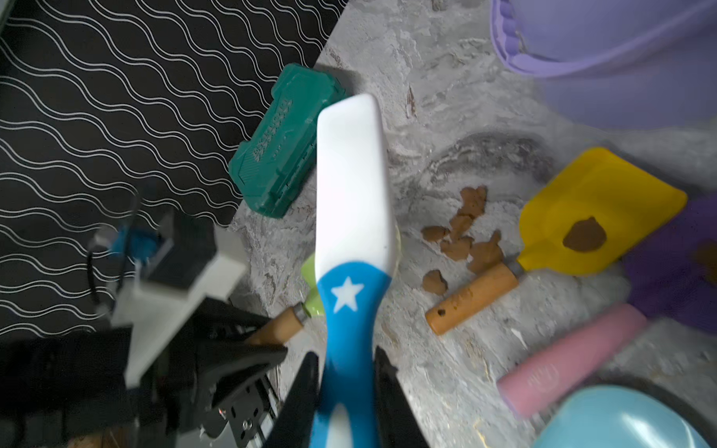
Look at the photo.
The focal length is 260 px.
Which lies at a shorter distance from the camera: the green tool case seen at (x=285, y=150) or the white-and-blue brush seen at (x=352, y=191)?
Between the green tool case seen at (x=285, y=150) and the white-and-blue brush seen at (x=352, y=191), the one more in the foreground is the white-and-blue brush.

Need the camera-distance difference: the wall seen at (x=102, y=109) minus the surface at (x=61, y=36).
Along the optical axis, the wall seen at (x=102, y=109) is offset behind the surface at (x=61, y=36) by 5.8cm.

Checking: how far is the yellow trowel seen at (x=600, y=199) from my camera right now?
Along the camera's viewing axis, the yellow trowel seen at (x=600, y=199) is 21.2cm out.

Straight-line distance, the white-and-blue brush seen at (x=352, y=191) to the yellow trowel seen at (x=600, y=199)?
The 3D distance between the white-and-blue brush seen at (x=352, y=191) and the yellow trowel seen at (x=600, y=199) comes to 21.4cm.

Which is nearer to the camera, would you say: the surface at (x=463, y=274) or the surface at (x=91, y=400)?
From the camera's viewpoint, the closer of the surface at (x=463, y=274) and the surface at (x=91, y=400) is the surface at (x=91, y=400).

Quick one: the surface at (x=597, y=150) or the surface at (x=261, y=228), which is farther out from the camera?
Between the surface at (x=597, y=150) and the surface at (x=261, y=228), the one that lies farther from the camera is the surface at (x=261, y=228).

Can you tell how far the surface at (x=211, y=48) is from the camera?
From the lens, the surface at (x=211, y=48) is about 46.9cm away.

